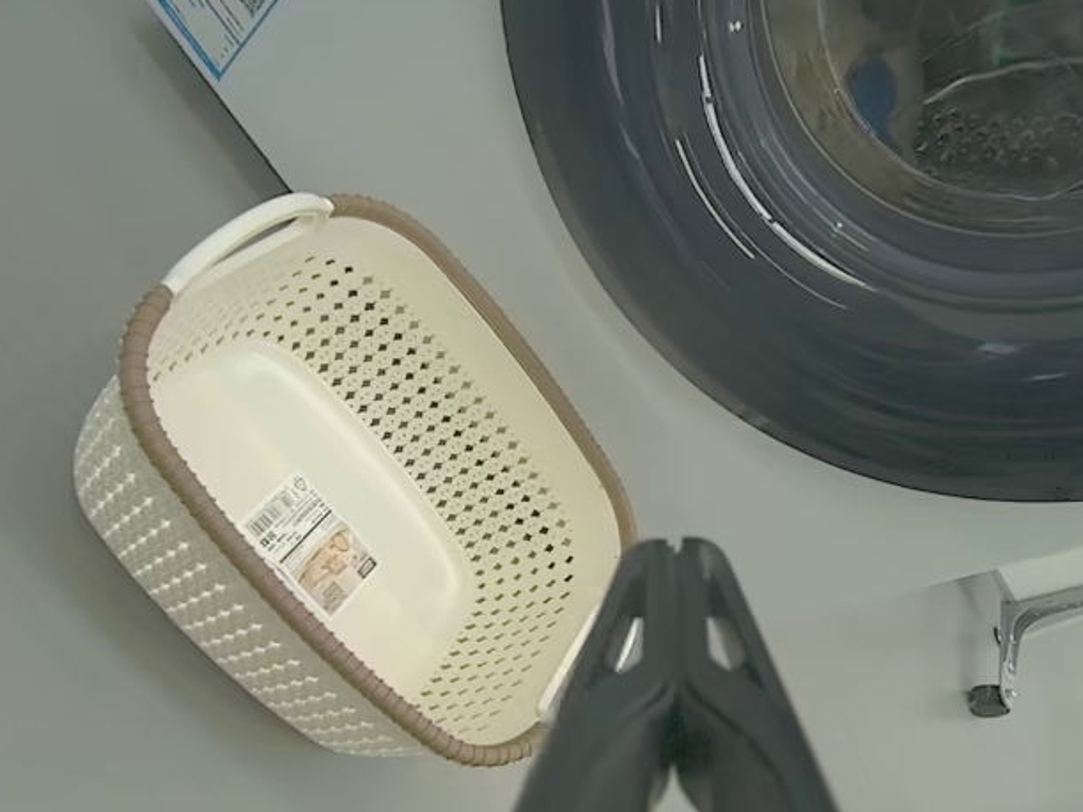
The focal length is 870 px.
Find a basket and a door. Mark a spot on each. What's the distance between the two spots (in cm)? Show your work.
Basket: pixel (213, 582), depth: about 38.5 cm
Door: pixel (638, 231), depth: about 46.6 cm
Gap in the image plane: about 25.7 cm
Depth gap = 46.6 - 38.5 = 8.1 cm
Distance = sqrt(gap in the image plane^2 + depth gap^2) = sqrt(25.7^2 + 8.1^2) = 26.9 cm
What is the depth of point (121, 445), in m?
0.367
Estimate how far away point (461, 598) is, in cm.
60.9
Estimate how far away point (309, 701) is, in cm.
41.3
